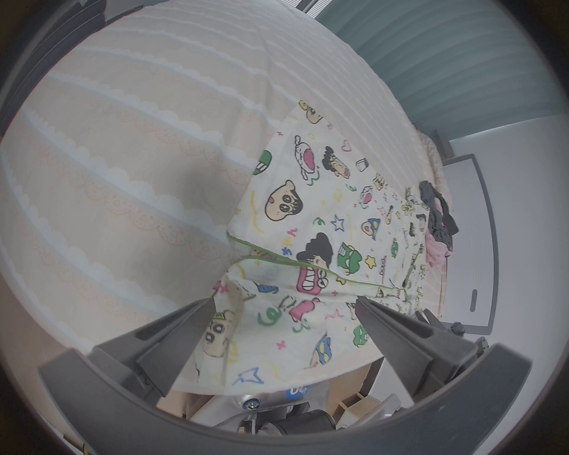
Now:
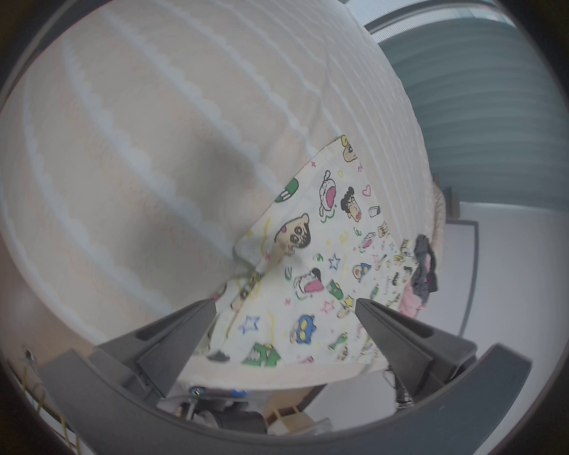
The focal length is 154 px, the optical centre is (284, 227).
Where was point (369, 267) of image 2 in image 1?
[378, 221]
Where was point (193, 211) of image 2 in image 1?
[174, 205]
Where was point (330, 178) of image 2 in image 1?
[301, 141]
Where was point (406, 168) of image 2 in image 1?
[381, 120]
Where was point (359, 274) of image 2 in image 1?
[370, 230]
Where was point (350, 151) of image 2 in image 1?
[313, 113]
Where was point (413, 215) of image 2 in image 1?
[406, 163]
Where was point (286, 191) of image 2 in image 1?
[261, 163]
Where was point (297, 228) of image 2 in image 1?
[285, 197]
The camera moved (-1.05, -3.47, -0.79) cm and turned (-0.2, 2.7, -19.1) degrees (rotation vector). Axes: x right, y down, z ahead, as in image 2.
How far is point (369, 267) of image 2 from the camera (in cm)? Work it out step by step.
Match in image 1: (378, 221)
Lens distortion: too large to triangulate
Estimated depth ≈ 28.0 cm
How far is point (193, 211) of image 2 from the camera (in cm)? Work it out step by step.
Match in image 1: (174, 205)
Lens distortion: too large to triangulate
Estimated depth ≈ 11.3 cm
